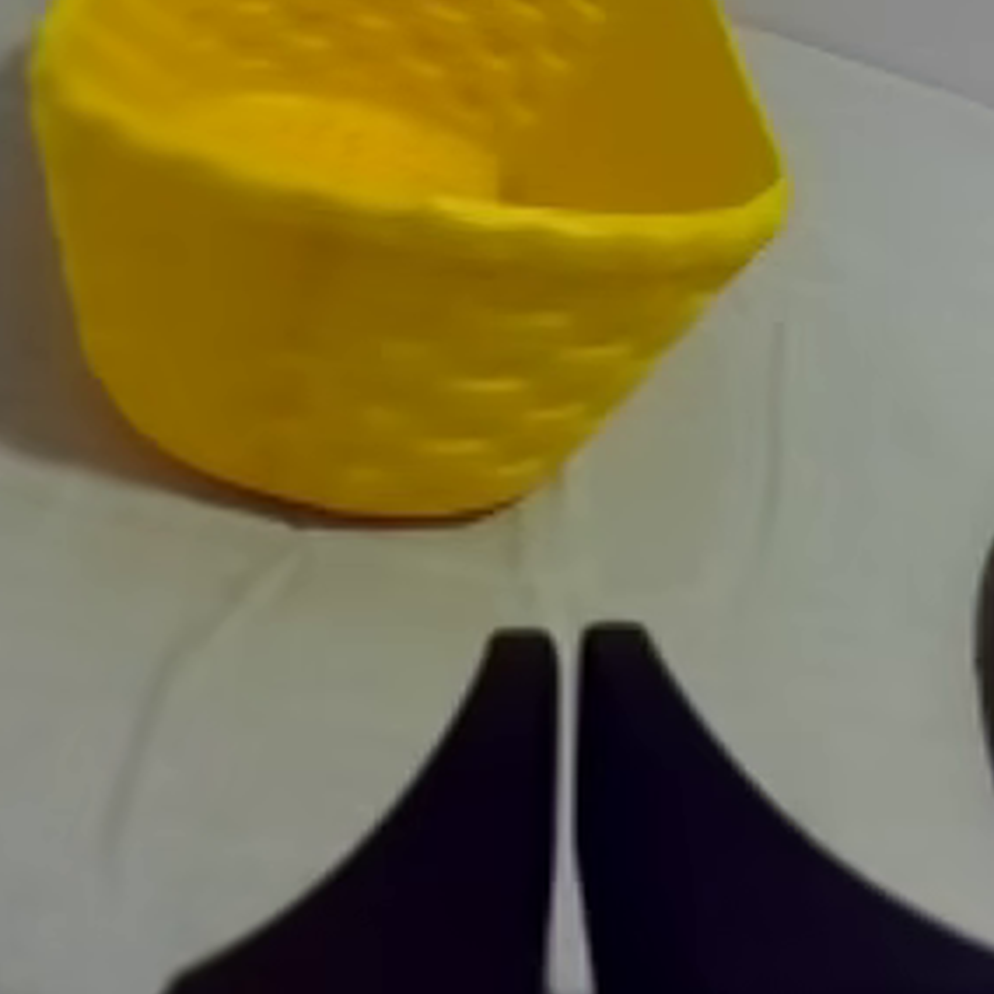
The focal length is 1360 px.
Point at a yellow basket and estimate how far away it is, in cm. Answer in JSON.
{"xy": [407, 138], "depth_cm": 50.4}
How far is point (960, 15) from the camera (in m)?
0.685
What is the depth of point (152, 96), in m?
0.441
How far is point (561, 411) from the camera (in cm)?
35.4
